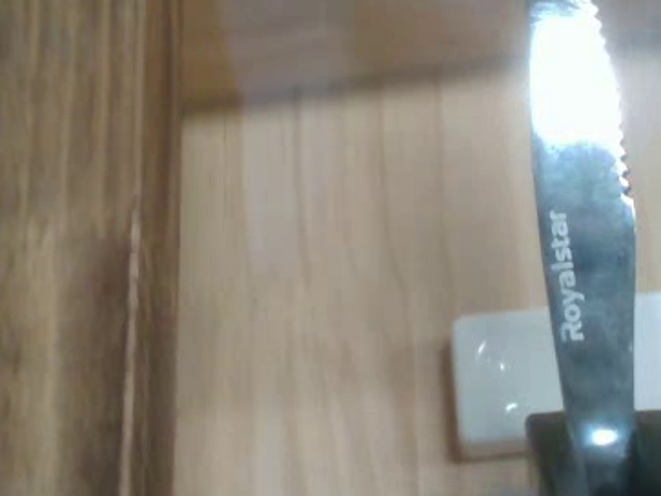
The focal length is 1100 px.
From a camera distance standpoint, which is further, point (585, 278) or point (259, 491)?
point (259, 491)

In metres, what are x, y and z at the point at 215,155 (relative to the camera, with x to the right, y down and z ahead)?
(-0.031, -0.025, 0.307)

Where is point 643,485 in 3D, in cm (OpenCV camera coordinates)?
(4.5, 3.5, 15.6)

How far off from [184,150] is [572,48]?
163 mm

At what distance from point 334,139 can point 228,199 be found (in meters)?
0.033

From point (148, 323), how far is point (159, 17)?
57mm

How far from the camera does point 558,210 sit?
0.167 metres

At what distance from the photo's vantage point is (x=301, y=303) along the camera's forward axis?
0.286 m

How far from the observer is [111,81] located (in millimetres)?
192

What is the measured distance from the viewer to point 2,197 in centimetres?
18.9

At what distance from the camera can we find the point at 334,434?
272 mm

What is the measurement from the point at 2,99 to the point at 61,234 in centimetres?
2.9

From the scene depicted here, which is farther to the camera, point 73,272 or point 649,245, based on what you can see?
point 649,245

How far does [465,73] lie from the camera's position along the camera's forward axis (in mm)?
297

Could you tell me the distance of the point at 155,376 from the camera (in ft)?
0.585

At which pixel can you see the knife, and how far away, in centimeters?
(581, 237), 16.7 centimeters

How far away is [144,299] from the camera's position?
178 millimetres

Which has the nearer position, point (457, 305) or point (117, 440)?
point (117, 440)
